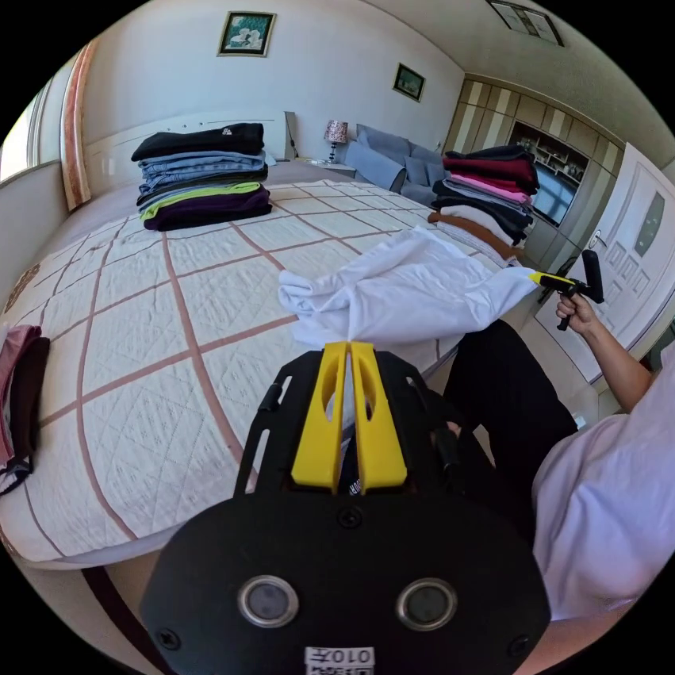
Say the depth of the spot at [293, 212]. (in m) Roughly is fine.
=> 0.56 m
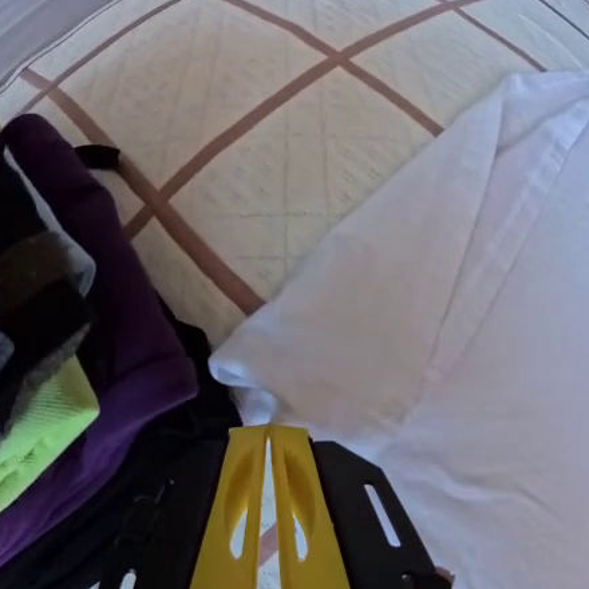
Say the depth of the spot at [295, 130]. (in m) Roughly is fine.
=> 0.22 m
